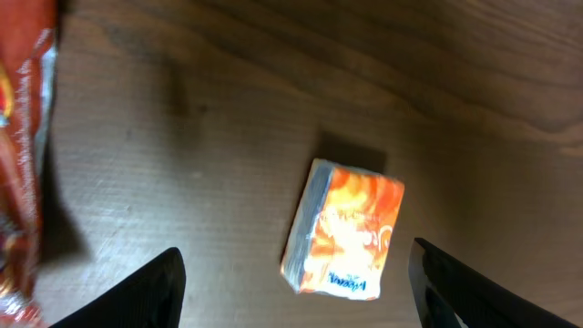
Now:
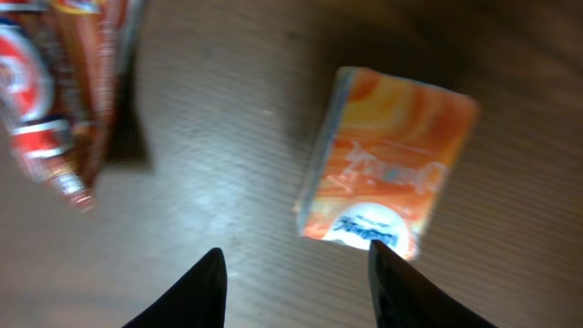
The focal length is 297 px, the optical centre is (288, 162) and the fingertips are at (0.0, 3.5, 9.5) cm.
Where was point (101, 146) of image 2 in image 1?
[34, 253]
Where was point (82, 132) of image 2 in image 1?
[13, 245]
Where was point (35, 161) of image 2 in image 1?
out of view
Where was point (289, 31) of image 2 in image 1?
[200, 105]
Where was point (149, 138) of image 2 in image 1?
[82, 228]
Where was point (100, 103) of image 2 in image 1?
[27, 210]
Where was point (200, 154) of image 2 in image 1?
[139, 228]
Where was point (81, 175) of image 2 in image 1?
[20, 289]
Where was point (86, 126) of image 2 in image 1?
[16, 237]
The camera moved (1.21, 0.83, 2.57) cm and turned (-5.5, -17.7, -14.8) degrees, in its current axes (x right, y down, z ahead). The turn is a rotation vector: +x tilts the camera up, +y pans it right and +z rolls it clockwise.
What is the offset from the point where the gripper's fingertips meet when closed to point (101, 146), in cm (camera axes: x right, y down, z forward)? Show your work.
In image 1: (34, 253)
Lens distortion: small
With the camera's turn undone = (34, 253) rotated by (5.5, 17.7, 14.8) degrees = (157, 165)
Disparity in x = 157 - 101 = 56 px
Pixels from centre = 157 - 288 = -131 px
Depth = (focal length * move right - pixels from centre * move ahead) / disparity = (297 * 1.21 - (-131) * 2.57) / 56 = (359.37 - (-336.67)) / 56 = 696.04 / 56 = 12.4 cm
Right of the camera = (x - centre x) * depth / focal length = (101 - 288) * 12.4 / 297 = -7.8 cm
Down from the camera = (y - centre y) * depth / focal length = (146 - 162) * 12.4 / 297 = -0.7 cm
From the fingertips = (right, down, depth) - fingertips = (-7.8, -0.7, 12.4) - (0.0, 3.5, 9.5) = (-7.8, -4.2, 2.9) cm
Would the fingertips close on that exact spot? no
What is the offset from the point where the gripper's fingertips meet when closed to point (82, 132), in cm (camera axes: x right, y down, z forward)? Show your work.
In image 1: (13, 245)
Lens distortion: small
With the camera's turn undone = (13, 245) rotated by (5.5, 17.7, 14.8) degrees = (144, 155)
Disparity in x = 144 - 82 = 62 px
Pixels from centre = 144 - 288 = -144 px
Depth = (focal length * move right - pixels from centre * move ahead) / disparity = (297 * 1.21 - (-144) * 2.57) / 62 = (359.37 - (-370.08)) / 62 = 729.45 / 62 = 11.8 cm
Right of the camera = (x - centre x) * depth / focal length = (82 - 288) * 11.8 / 297 = -8.2 cm
Down from the camera = (y - centre y) * depth / focal length = (132 - 162) * 11.8 / 297 = -1.2 cm
From the fingertips = (right, down, depth) - fingertips = (-8.2, -1.2, 11.8) - (0.0, 3.5, 9.5) = (-8.2, -4.7, 2.3) cm
Would the fingertips close on that exact spot? no
